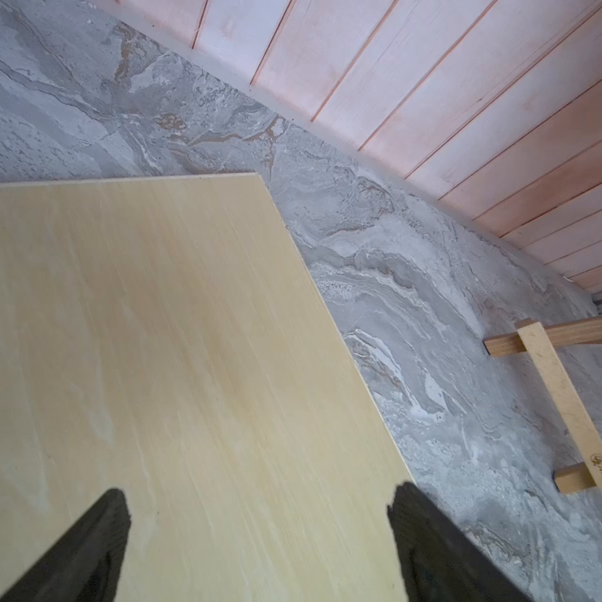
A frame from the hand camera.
how far is the plywood board at (44, 343) away from the gripper tips
No need to be exact.
Answer: 133 mm
Is the separate wooden strip at (599, 462) less than 300 mm from the gripper's fingertips?
Answer: No
